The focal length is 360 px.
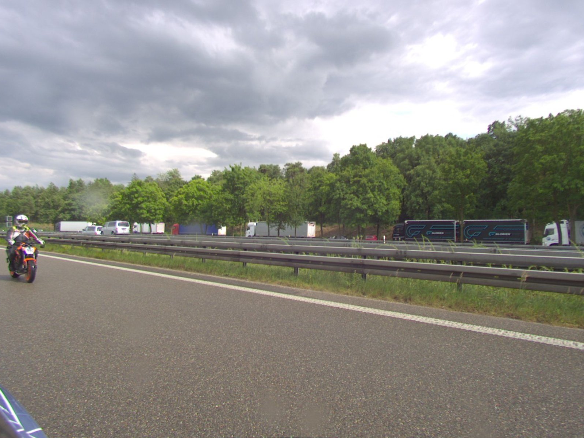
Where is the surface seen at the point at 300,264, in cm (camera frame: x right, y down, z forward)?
(19, 107, 878)

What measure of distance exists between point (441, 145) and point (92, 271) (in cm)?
6799

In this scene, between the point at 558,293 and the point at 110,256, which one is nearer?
the point at 558,293

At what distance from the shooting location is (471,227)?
50.6 meters

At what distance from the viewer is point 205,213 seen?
6245cm

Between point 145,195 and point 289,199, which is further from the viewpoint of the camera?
point 145,195

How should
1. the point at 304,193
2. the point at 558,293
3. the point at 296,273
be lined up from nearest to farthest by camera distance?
1. the point at 558,293
2. the point at 296,273
3. the point at 304,193

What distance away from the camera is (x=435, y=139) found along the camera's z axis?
6743 centimetres

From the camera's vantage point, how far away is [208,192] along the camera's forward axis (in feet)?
202

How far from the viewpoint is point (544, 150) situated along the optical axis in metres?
32.0

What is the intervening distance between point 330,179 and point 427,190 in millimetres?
23043

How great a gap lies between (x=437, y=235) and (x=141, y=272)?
49.5 metres

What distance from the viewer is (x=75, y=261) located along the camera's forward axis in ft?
49.1

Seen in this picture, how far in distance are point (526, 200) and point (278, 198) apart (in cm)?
3017

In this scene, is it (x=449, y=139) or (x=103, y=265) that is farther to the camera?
(x=449, y=139)

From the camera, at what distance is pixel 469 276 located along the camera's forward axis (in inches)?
249

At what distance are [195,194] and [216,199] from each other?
16.0ft

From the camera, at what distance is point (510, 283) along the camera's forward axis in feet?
19.4

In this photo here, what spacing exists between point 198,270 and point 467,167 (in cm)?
3395

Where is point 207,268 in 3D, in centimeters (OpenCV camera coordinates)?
(-251, 143, 1081)

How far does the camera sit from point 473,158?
37.9 meters

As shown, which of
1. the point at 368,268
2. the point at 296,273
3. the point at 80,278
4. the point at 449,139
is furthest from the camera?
the point at 449,139

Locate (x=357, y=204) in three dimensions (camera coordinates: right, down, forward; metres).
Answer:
(7.05, -1.55, 38.86)
